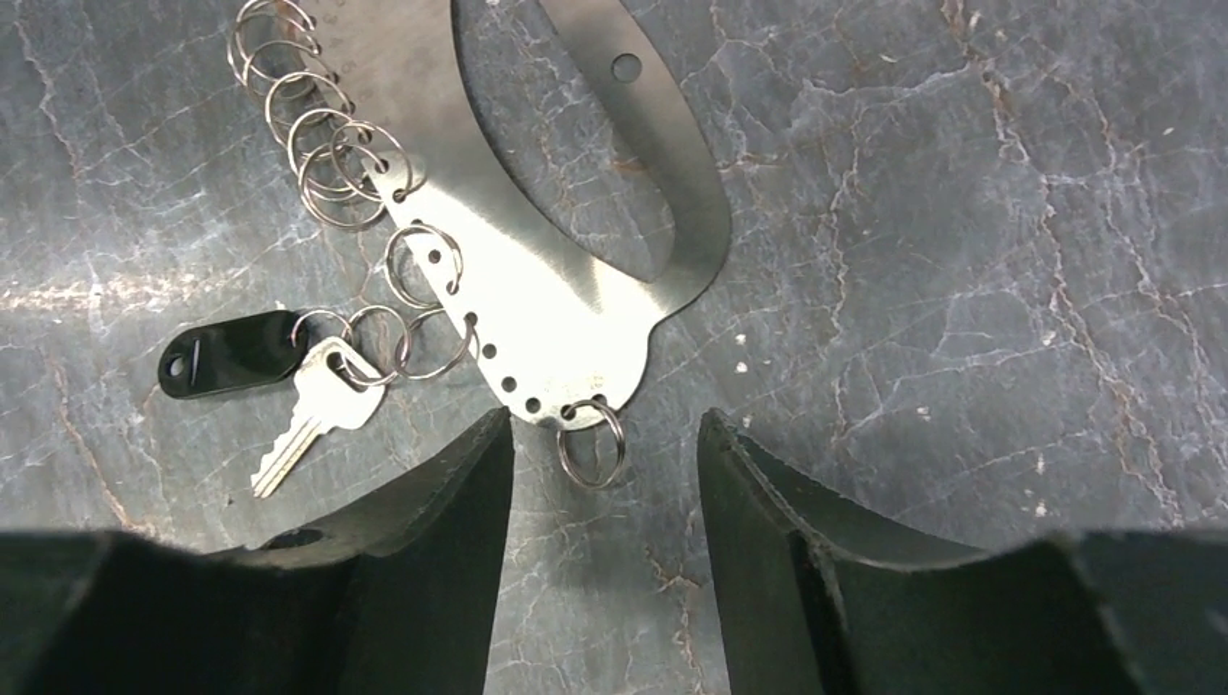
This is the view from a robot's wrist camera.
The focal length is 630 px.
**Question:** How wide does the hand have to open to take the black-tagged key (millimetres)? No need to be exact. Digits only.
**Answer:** 20

